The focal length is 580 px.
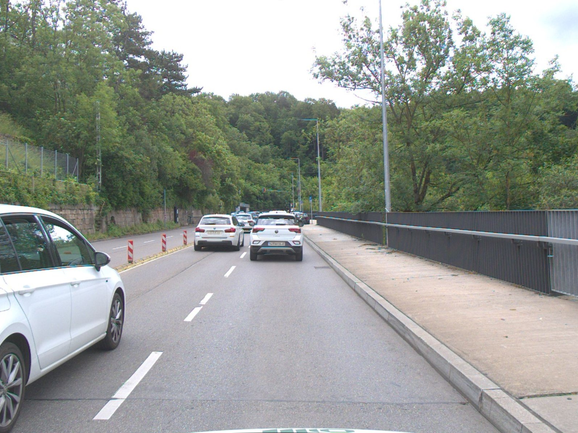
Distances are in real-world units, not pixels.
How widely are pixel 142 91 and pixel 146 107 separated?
1633 millimetres

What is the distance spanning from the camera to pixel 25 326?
4.14 m

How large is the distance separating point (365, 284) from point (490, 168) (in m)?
11.7

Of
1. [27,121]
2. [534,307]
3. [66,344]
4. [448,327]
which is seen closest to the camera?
[66,344]

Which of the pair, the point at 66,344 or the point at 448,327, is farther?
the point at 448,327

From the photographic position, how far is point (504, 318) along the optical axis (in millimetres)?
7687

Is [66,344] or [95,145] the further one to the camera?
[95,145]

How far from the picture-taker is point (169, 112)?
189 feet

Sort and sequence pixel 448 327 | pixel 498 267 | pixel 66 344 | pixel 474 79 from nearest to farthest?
pixel 66 344 < pixel 448 327 < pixel 498 267 < pixel 474 79

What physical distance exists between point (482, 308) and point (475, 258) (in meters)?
4.64

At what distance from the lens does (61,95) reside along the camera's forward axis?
140 feet

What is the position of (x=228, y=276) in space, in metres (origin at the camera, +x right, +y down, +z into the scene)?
(-1.52, 1.44, 14.51)

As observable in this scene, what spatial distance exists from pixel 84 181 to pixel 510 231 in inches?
1361

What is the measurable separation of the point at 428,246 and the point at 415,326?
31.8ft

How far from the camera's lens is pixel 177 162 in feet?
209

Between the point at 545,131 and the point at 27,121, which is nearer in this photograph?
the point at 545,131

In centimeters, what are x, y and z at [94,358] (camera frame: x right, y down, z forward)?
(-195, 136, 582)

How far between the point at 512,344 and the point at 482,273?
640cm

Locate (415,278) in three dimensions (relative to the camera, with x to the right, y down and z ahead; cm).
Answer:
(265, 124, 1229)

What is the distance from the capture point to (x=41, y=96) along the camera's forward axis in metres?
44.5

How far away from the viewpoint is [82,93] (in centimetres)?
4351

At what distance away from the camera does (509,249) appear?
11.0m

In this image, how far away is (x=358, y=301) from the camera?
10892 millimetres
